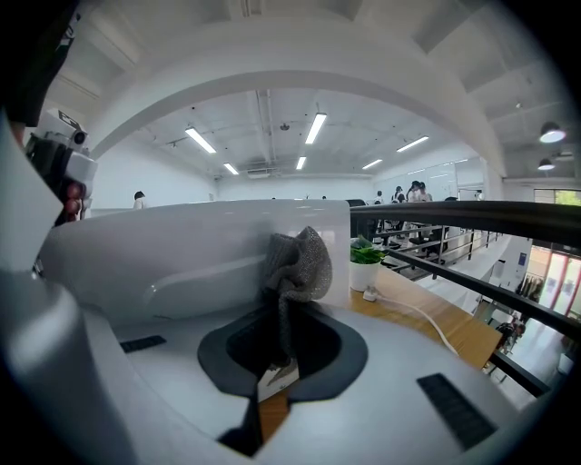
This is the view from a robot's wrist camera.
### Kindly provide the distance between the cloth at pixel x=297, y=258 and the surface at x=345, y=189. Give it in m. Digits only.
6.11

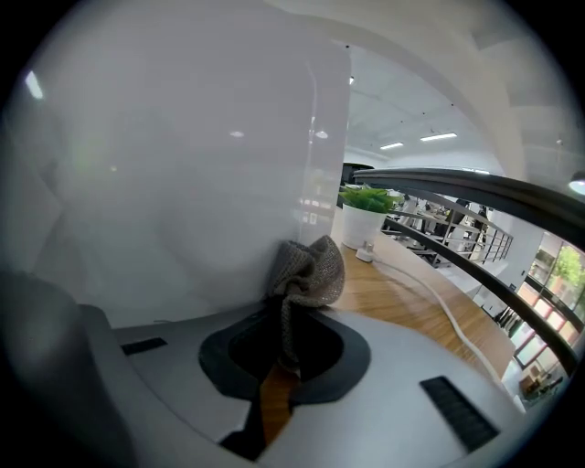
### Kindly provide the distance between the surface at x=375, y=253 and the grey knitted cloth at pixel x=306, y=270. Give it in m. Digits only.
0.29

